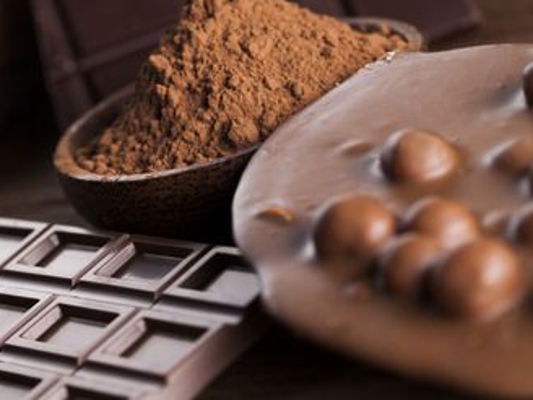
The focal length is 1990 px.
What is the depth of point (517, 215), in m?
0.405
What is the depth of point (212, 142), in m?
0.478
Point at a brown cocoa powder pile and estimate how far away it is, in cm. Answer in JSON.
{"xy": [229, 80], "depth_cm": 48.4}
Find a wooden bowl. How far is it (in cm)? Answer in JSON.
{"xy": [168, 187], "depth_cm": 47.3}
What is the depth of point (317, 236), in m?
0.420
